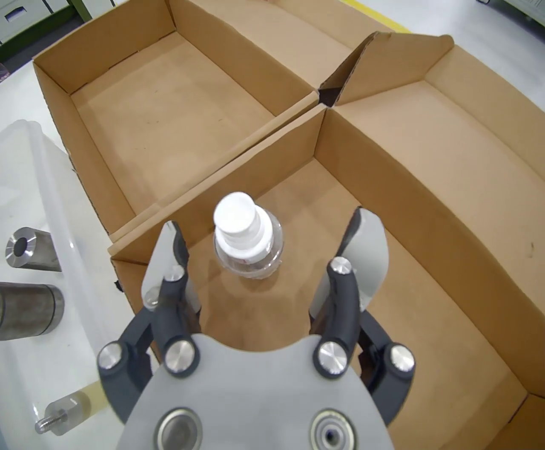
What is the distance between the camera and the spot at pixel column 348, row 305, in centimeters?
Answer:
Roughly 7.2 centimeters from the viewpoint.
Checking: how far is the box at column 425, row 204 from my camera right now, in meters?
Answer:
Depth: 0.149 meters.
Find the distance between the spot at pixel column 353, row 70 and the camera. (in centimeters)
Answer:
It's 15.3 centimeters away.
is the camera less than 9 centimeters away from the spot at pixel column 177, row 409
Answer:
Yes.
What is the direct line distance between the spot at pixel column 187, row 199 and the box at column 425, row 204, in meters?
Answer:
Somewhere around 0.180 meters.
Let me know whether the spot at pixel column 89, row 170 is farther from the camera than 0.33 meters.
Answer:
No.
